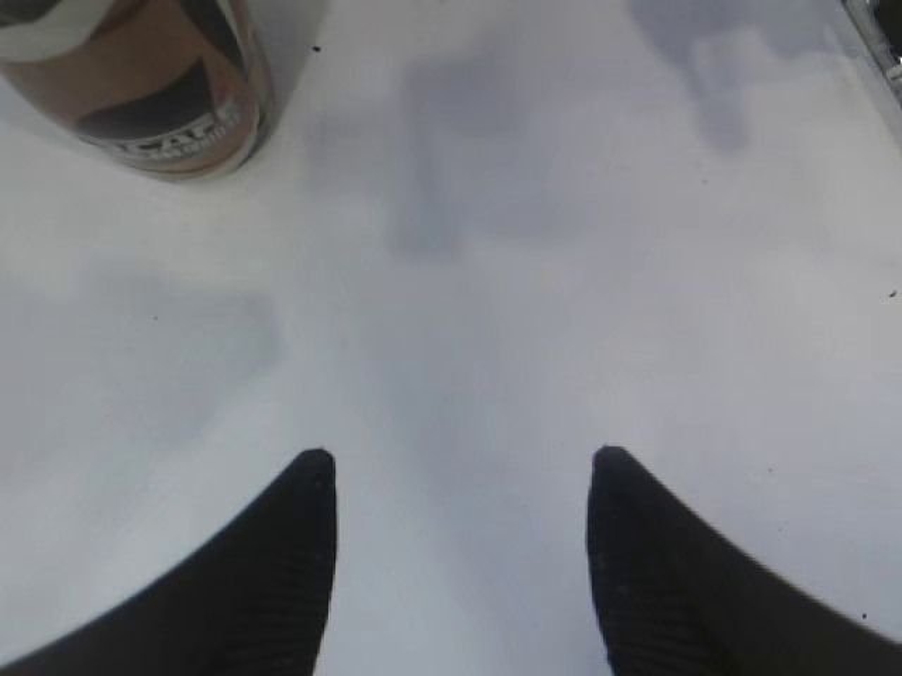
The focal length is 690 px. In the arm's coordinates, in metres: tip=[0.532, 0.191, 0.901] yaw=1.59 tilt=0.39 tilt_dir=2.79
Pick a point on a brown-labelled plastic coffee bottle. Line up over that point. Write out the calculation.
Brown-labelled plastic coffee bottle: at (143, 85)
Spot straight below the gripper: (407, 403)
Error right in the image ≈ -0.063 m
Error up in the image ≈ 0.078 m
Image right, in the arm's axes = (cos(yaw), sin(yaw)) = (cos(1.59), sin(1.59)) = (-0.019, 1.000)
Image up, in the arm's axes = (-sin(yaw), cos(yaw)) = (-1.000, -0.019)
Move = error right * image right + error up * image up = -0.063 * (-0.019, 1.000) + 0.078 * (-1.000, -0.019) = (-0.077, -0.064) m
New position = tip + move = (0.532, 0.191) + (-0.077, -0.064) = (0.455, 0.127) m
Length of the move = sqrt((-0.077)^2 + (-0.064)^2) = 0.100 m
Lined up to begin with (within 0.02 m)? 0.100 >= 0.02, so no
